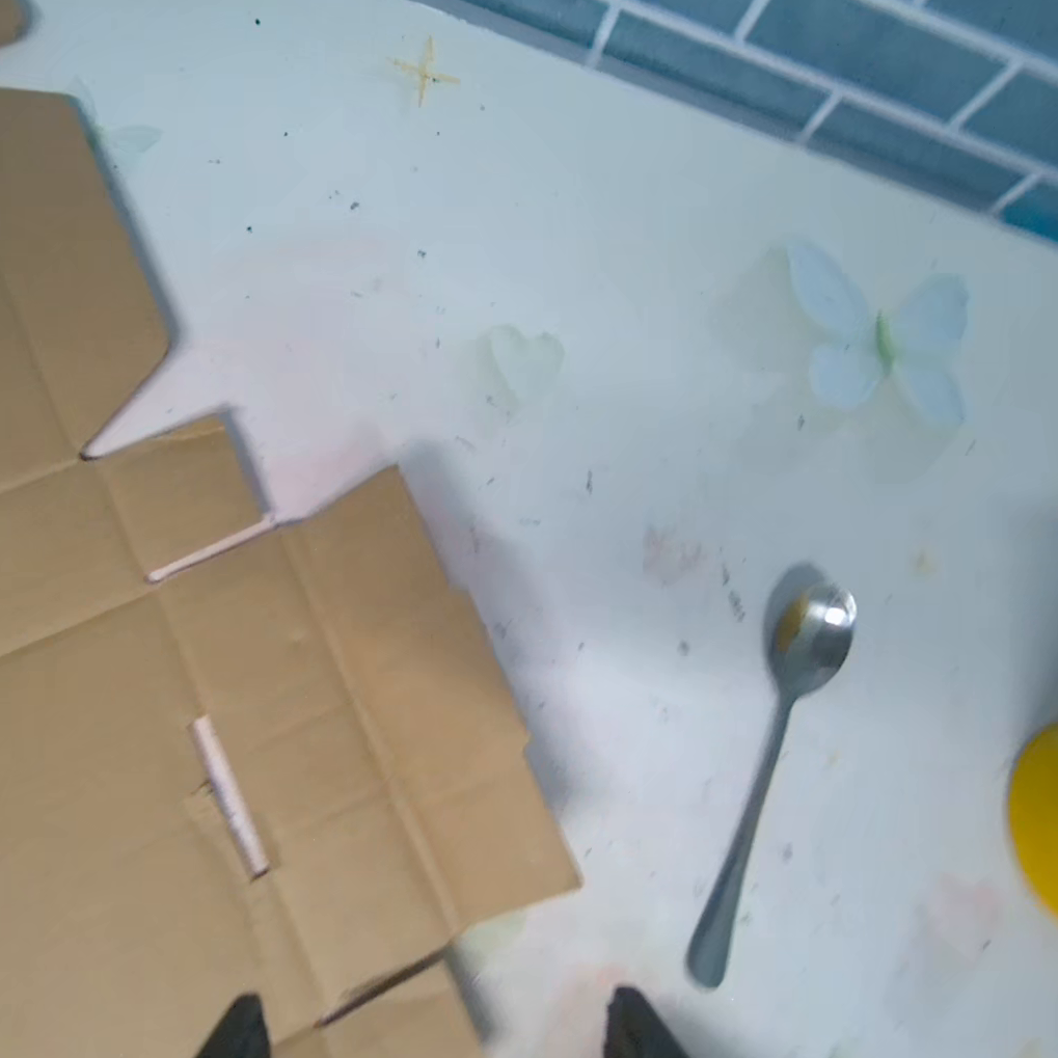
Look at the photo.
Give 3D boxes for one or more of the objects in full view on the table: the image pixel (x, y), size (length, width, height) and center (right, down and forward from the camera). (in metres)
- metal spoon: [810, 639], [0.162, 0.033, 0.016], [0.097, 0.097, 0.299] m

